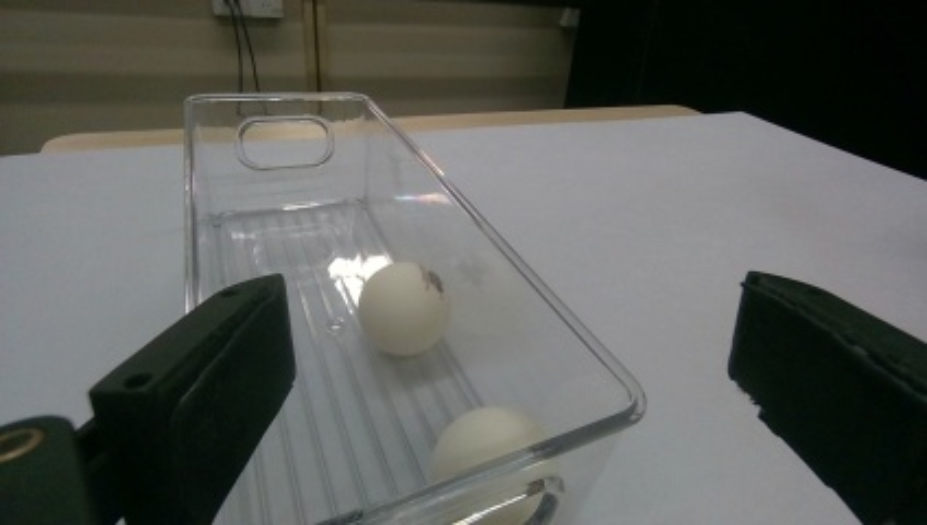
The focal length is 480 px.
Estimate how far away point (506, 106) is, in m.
1.819
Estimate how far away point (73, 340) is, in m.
0.208
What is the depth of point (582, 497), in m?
0.140
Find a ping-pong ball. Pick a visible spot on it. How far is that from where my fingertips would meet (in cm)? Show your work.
Where the fingertips would meet: at (504, 294), depth ~ 11.4 cm
Ping-pong ball: at (403, 305), depth ~ 18.9 cm
Ahead = object depth - fingertip depth = 18.9 - 11.4 = 7.5 cm
Right of the fingertips ~ -3.4 cm
Down from the fingertips ~ 0.9 cm
Distance = sqrt(ahead**2 + right**2 + down**2) = sqrt(7.5**2 + (-3.4)**2 + 0.9**2) = 8.3 cm
